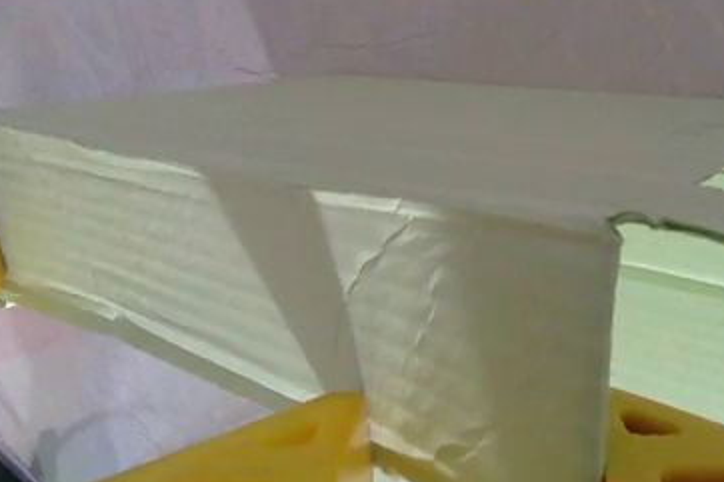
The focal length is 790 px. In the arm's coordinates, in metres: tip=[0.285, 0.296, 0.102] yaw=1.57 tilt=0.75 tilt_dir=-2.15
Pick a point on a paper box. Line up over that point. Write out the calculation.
Paper box: at (411, 243)
Spot straight below the gripper: (469, 433)
Offset right in the picture ≈ 0.002 m
Offset up in the picture ≈ 0.025 m
Picture right, in the arm's axes = (cos(yaw), sin(yaw)) = (cos(1.57), sin(1.57)) = (0.001, 1.000)
Picture up, in the arm's axes = (-sin(yaw), cos(yaw)) = (-1.000, 0.001)
Move = offset right × picture right + offset up × picture up = 0.002 × (0.001, 1.000) + 0.025 × (-1.000, 0.001) = (-0.025, 0.002) m
Goal = tip + move = (0.285, 0.296) + (-0.025, 0.002) = (0.260, 0.298) m
Length of the move = √((-0.025)² + 0.002²) = 0.025 m
Lined up to begin with (within 0.02 m)? 0.025 ≥ 0.02, so no
